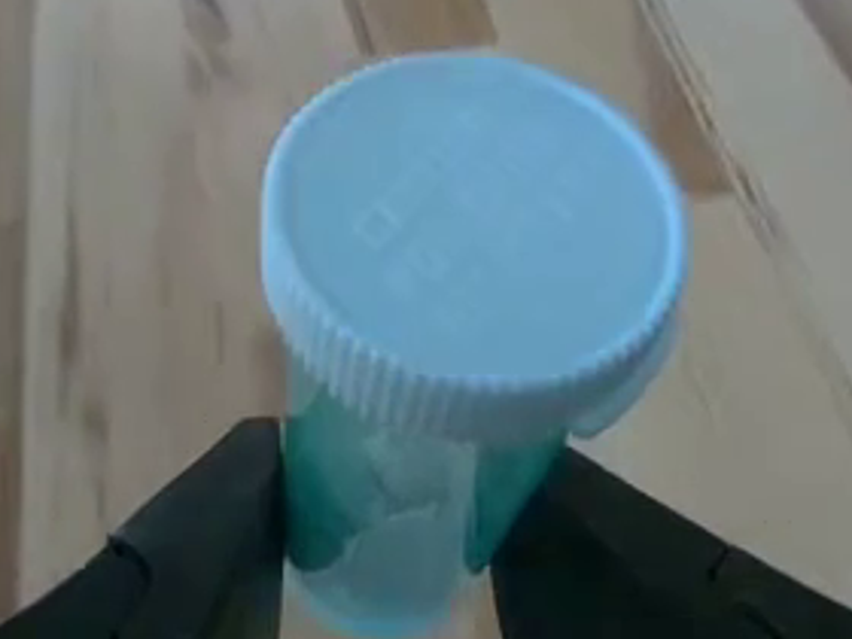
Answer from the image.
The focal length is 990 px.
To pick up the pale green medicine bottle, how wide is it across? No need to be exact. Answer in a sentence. I'd estimate 1 inch.
